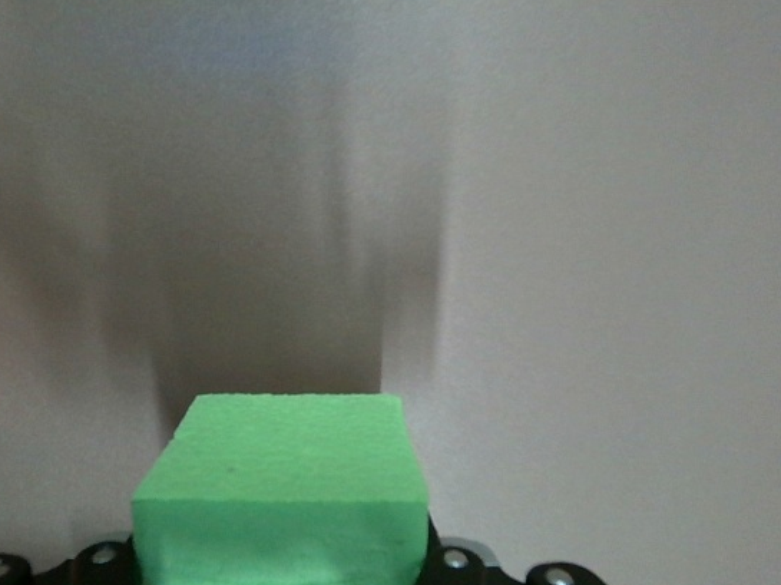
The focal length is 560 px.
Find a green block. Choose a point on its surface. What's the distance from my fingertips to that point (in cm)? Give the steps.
Where the fingertips would meet: at (294, 524), depth ≈ 16.4 cm
Green block: at (278, 508), depth ≈ 10.9 cm
Forward = object depth − fingertip depth = 10.9 − 16.4 = -5.5 cm
Right of the fingertips ≈ 0.0 cm
Down from the fingertips ≈ -2.4 cm
Total distance = √(forward² + right² + down²) = √((-5.5)² + 0.0² + (-2.4)²) = 6.0 cm
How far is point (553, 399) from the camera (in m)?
0.19
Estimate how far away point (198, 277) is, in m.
0.17
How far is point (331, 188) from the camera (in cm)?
16.7
